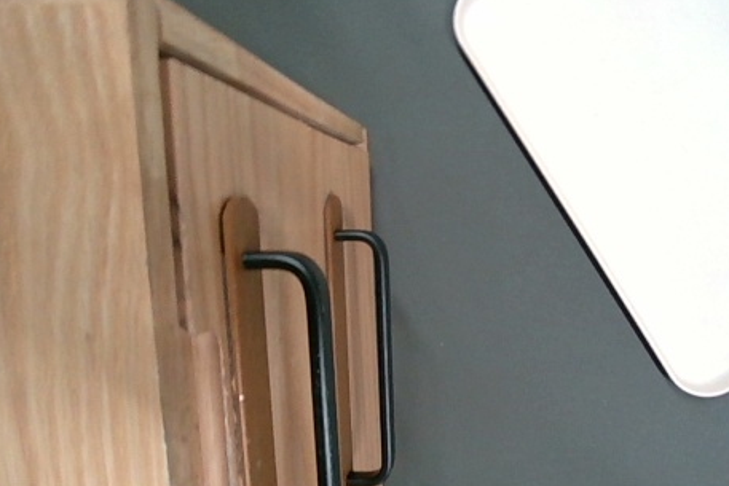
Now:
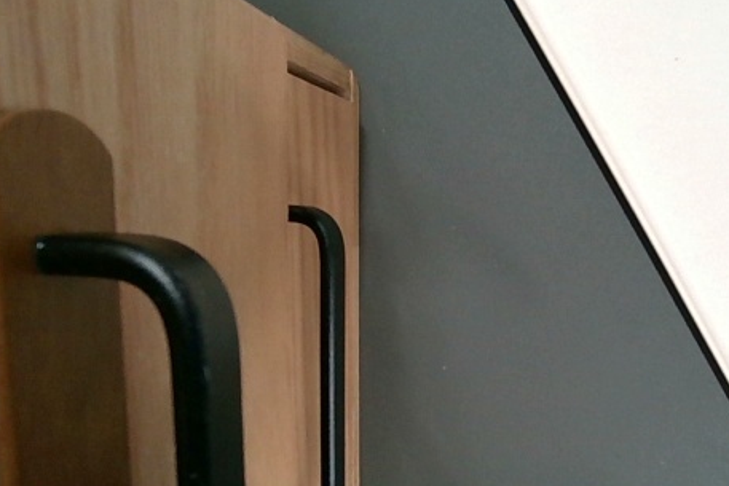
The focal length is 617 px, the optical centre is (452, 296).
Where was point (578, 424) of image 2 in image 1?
[542, 377]
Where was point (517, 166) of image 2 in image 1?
[488, 192]
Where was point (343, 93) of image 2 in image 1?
[360, 145]
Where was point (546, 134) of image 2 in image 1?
[507, 169]
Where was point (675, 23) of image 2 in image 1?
[592, 90]
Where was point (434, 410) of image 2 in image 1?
[436, 376]
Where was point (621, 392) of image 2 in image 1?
[571, 351]
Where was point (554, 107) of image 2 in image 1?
[512, 150]
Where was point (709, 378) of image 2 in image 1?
[632, 336]
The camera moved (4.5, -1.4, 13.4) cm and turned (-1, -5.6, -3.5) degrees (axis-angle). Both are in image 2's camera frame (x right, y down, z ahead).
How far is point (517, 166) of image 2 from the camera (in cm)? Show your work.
Same point in image 1: (488, 192)
Lens distortion: small
Without the rotation = (488, 192) rotated by (1, 5.6, 3.5) degrees = (556, 184)
Shift in x = 556 - 517 = 39 px
Pixels from centre = 556 - 452 = 104 px
Depth = (focal length * move right - pixels from centre * move ahead) / shift = (617 * 4.5 - 104 * 13.4) / 39 = (2776.5 - 1393.6) / 39 = 1382.9 / 39 = 35.5 cm
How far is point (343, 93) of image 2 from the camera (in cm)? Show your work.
Same point in image 1: (360, 145)
Lens distortion: small
Without the rotation = (360, 145) rotated by (1, 5.6, 3.5) degrees = (430, 131)
Shift in x = 430 - 343 = 87 px
Pixels from centre = 430 - 452 = -22 px
Depth = (focal length * move right - pixels from centre * move ahead) / shift = (617 * 4.5 - (-22) * 13.4) / 87 = (2776.5 - (-294.8)) / 87 = 3071.3 / 87 = 35.3 cm
